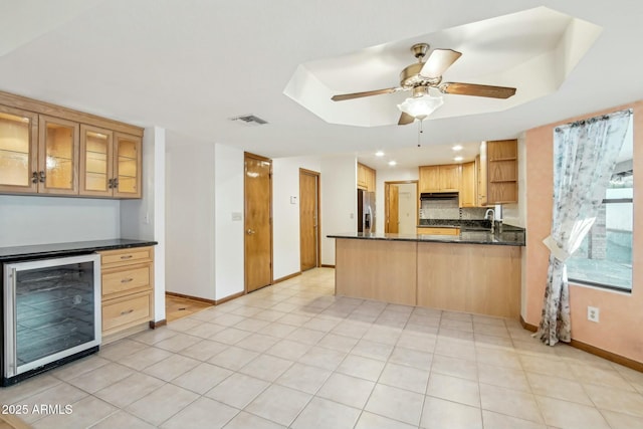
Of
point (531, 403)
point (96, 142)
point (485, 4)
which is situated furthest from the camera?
point (96, 142)

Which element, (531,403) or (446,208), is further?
(446,208)

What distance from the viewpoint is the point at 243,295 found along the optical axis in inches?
174

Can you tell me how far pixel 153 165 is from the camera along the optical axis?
10.6 ft

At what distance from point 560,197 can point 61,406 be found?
428 cm

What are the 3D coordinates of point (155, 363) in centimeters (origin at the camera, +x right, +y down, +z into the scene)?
(-137, 122, 246)

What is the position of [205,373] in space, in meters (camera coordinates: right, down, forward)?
(-0.89, 1.22, 2.30)

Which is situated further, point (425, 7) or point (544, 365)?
point (544, 365)

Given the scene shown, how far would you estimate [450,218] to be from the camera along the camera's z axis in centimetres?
717

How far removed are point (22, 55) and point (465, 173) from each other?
700cm

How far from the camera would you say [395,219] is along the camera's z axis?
8047mm

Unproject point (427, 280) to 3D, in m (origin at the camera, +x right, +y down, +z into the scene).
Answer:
(1.39, 0.87, 3.91)

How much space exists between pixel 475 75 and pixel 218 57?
6.69 feet

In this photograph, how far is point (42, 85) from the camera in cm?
218

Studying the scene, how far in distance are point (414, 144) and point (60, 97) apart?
12.2 feet

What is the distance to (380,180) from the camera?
801 cm

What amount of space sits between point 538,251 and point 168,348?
376cm

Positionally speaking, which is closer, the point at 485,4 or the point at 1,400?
the point at 485,4

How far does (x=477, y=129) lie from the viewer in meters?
3.24

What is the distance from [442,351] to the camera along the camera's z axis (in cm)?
269

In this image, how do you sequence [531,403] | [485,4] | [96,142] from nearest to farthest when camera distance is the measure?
[485,4] → [531,403] → [96,142]

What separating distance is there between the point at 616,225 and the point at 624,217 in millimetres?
96

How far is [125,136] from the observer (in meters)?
3.12
